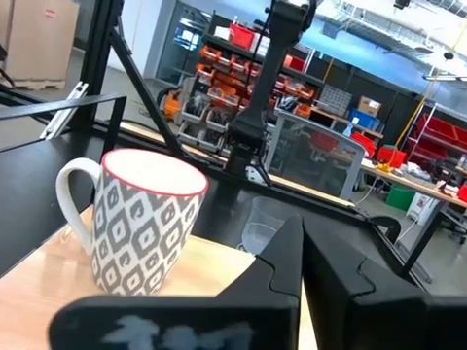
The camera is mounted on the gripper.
Is the white patterned mug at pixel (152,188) still farther away than 8.2 inches along the line the tool tip is pointing?
Answer: no
Where is the white patterned mug left-right relative to the gripper fingers, and how far? Use inches. Reply in plain English.
Answer: The horizontal offset in the image from the tool tip to the white patterned mug is 3.7 inches to the left.
